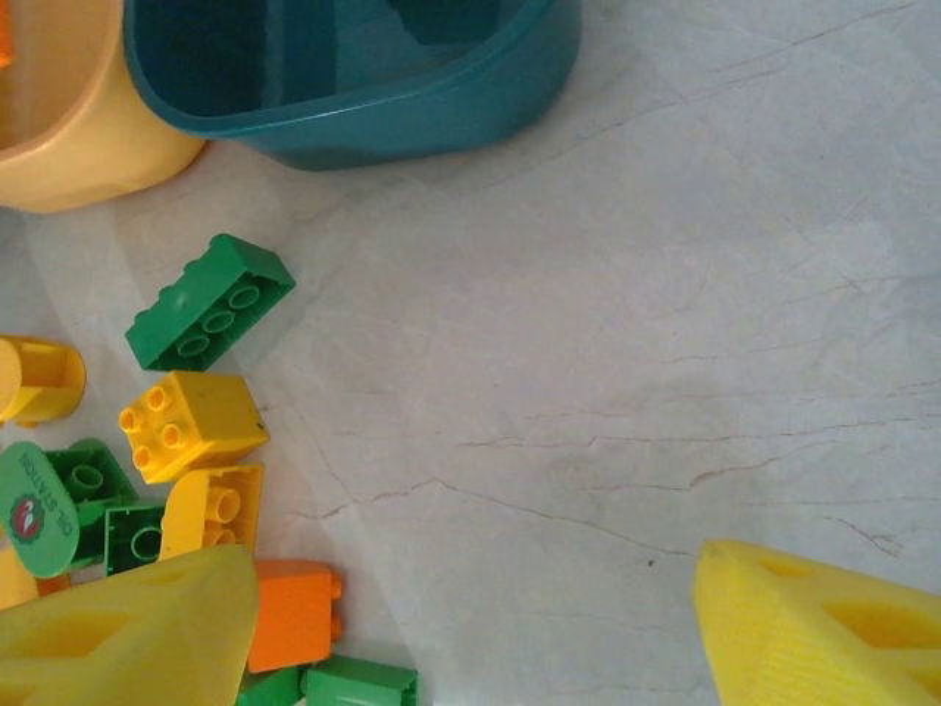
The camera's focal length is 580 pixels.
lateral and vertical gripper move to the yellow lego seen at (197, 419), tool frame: 0.10 m to the left; 0.04 m down
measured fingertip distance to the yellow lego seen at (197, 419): 0.16 m
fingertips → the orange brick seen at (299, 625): 0.14 m
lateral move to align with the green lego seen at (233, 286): 0.09 m to the left
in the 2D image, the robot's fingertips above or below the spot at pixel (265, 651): above
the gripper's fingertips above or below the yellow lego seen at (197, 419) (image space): below
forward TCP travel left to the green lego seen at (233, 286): 0.15 m
